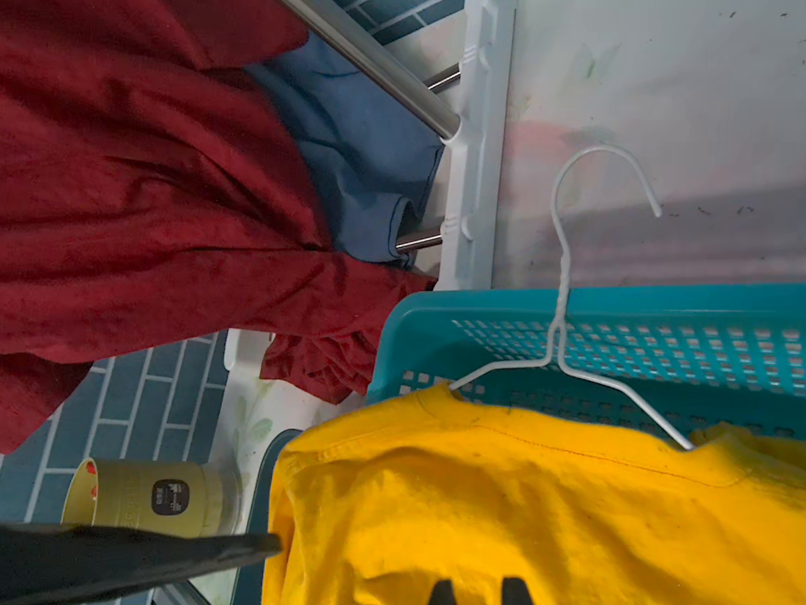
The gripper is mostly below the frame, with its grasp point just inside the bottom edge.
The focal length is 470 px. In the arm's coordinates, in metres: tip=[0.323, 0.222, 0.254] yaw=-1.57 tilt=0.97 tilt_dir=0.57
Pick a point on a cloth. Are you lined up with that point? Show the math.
Cloth: pixel (743, 598)
Going straight down, the gripper lands at: (675, 544)
Offset right in the picture ≈ 0.022 m
Offset up in the picture ≈ -0.017 m
Picture right, in the arm's axes = (cos(yaw), sin(yaw)) = (cos(-1.57), sin(-1.57)) = (0.001, -1.000)
Picture up, in the arm's axes = (-sin(yaw), cos(yaw)) = (1.000, 0.001)
Move = offset right × picture right + offset up × picture up = 0.022 × (0.001, -1.000) + (-0.017) × (1.000, 0.001) = (-0.017, -0.022) m
New position = tip + move = (0.323, 0.222) + (-0.017, -0.022) = (0.306, 0.200) m
Distance to move = √((-0.017)² + (-0.022)²) = 0.028 m
Lined up (within 0.02 m)? 0.028 ≥ 0.02, so no
